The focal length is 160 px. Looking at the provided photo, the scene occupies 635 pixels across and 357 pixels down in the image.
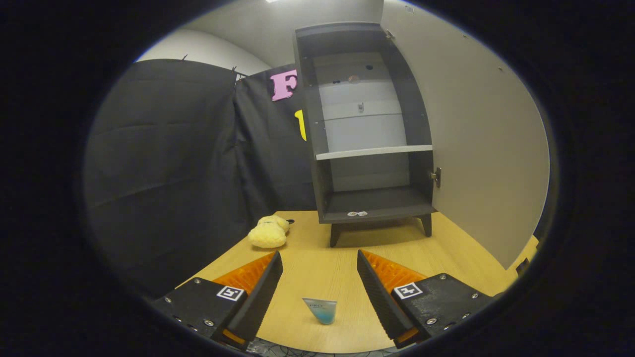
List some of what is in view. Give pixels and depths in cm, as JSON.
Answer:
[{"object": "light wooden counter", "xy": [322, 257], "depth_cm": 42.9}, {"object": "yellow plush toy", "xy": [268, 232], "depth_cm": 47.7}, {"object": "dark cabinet", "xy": [369, 134], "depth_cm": 64.8}]

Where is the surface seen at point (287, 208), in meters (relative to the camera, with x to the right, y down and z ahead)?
(-0.225, 0.210, 1.024)

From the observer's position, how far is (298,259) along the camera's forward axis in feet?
1.39

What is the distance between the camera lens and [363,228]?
586mm

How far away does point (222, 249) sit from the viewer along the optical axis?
72.0 centimetres

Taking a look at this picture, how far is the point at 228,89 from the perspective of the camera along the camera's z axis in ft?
2.78

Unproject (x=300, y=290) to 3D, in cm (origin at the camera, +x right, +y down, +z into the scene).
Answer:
(-5.2, 30.4, 29.1)

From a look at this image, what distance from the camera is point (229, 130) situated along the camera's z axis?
0.90 metres

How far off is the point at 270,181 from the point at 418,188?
0.85 metres

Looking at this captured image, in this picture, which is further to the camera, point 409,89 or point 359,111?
point 359,111

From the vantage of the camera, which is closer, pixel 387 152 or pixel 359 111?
pixel 387 152

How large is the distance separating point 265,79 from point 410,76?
3.456ft

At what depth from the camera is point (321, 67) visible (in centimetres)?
59.6

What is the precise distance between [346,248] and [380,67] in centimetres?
91.2

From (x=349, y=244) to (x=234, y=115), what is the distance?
1.16m

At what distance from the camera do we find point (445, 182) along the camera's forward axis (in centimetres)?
32.1

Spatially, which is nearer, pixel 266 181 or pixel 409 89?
pixel 409 89

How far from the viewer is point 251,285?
0.08 metres
